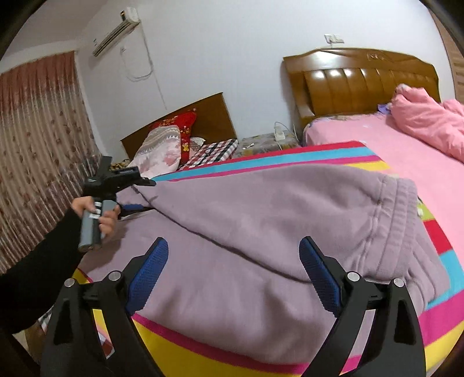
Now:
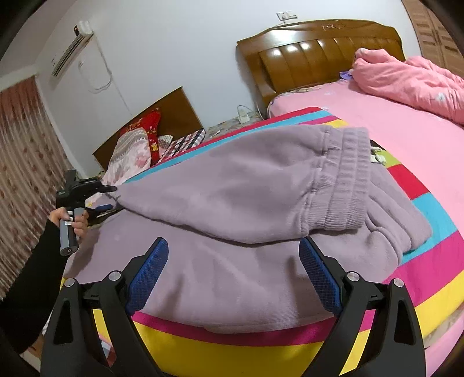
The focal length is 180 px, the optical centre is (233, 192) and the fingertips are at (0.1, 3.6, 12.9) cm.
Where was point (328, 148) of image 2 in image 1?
[384, 199]
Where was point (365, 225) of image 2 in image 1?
[403, 275]
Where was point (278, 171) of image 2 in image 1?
[338, 213]
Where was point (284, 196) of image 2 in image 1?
[342, 240]
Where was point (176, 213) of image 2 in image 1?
[223, 232]
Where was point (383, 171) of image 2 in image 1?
[421, 226]
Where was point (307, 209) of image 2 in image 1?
[363, 257]
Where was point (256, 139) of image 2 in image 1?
[315, 173]
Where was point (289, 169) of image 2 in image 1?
[348, 213]
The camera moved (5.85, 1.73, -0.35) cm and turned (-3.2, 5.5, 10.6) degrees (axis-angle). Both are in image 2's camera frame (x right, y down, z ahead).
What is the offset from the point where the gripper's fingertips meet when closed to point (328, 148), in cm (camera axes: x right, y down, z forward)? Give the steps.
In image 1: (384, 199)
Lens distortion: too large to triangulate
Estimated depth ≈ 18.0 cm
Right of the camera ≈ 10.9 cm
Down from the camera ≈ -5.0 cm
Offset = (right, down, depth) - fingertips = (10.9, -5.0, 18.0) - (0.1, 3.6, 12.9) = (10.8, -8.6, 5.1) cm
Is that point where the fingertips would close? no
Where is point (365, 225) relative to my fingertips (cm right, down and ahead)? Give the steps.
In image 1: (403, 275)
Lens distortion: too large to triangulate
Estimated depth ≈ 12.8 cm
Right of the camera ≈ 12.0 cm
Down from the camera ≈ 3.0 cm
Offset = (right, down, depth) - fingertips = (12.0, 3.0, 12.8) - (0.1, 3.6, 12.9) = (11.9, -0.6, -0.1) cm
Is that point where the fingertips would close? no
